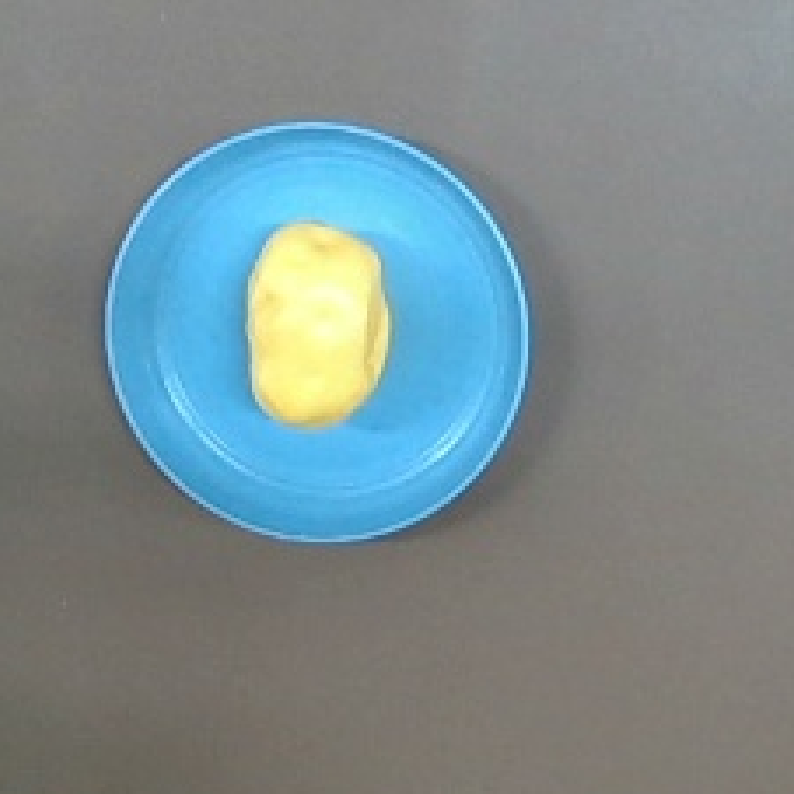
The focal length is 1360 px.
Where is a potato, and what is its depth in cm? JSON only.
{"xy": [320, 323], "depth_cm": 59.3}
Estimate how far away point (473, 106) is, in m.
0.632
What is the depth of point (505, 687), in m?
0.677
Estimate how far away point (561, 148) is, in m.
0.634
